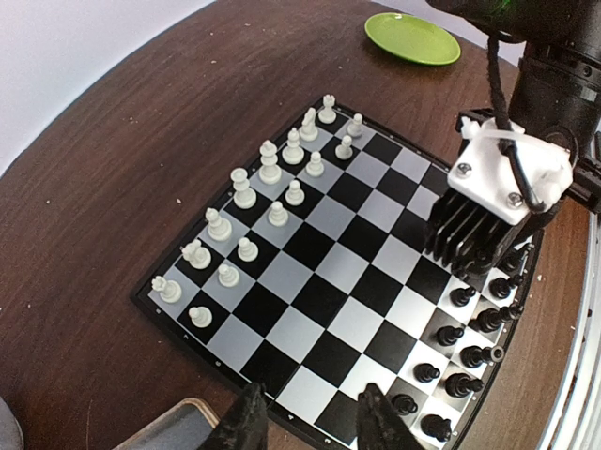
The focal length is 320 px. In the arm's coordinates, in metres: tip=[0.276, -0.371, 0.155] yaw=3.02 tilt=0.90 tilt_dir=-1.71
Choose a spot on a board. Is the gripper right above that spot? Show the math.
Board: pixel (341, 304)
Going straight down, the gripper lands at: (307, 390)
Offset right in the image ≈ 0.024 m
Offset up in the image ≈ 0.063 m
Image right, in the arm's axes = (cos(yaw), sin(yaw)) = (cos(3.02), sin(3.02)) = (-0.993, 0.121)
Image up, in the arm's axes = (-sin(yaw), cos(yaw)) = (-0.121, -0.993)
Move = offset right · image right + offset up · image up = 0.024 · (-0.993, 0.121) + 0.063 · (-0.121, -0.993) = (-0.031, -0.060) m
New position = tip + move = (0.276, -0.371) + (-0.031, -0.060) = (0.245, -0.431) m
Distance to move = √((-0.031)² + (-0.060)²) = 0.068 m
Lined up (within 0.02 m)? 0.068 ≥ 0.02, so no
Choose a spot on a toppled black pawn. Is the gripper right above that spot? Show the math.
Toppled black pawn: pixel (460, 384)
Going straight down, the gripper lands at: (307, 390)
Offset right in the image ≈ 0.112 m
Offset up in the image ≈ -0.003 m
Image right, in the arm's axes = (cos(yaw), sin(yaw)) = (cos(3.02), sin(3.02)) = (-0.993, 0.121)
Image up, in the arm's axes = (-sin(yaw), cos(yaw)) = (-0.121, -0.993)
Move = offset right · image right + offset up · image up = 0.112 · (-0.993, 0.121) + (-0.003) · (-0.121, -0.993) = (-0.111, 0.017) m
New position = tip + move = (0.276, -0.371) + (-0.111, 0.017) = (0.165, -0.354) m
Distance to move = √((-0.111)² + 0.017²) = 0.112 m
Lined up (within 0.02 m)? 0.112 ≥ 0.02, so no
